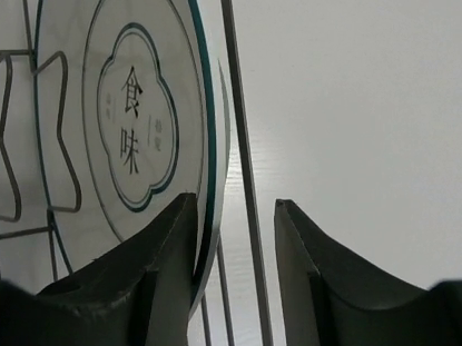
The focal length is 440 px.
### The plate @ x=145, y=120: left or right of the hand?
left

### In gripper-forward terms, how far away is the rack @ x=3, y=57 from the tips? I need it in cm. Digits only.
14.2

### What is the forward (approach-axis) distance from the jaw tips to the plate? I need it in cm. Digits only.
5.4

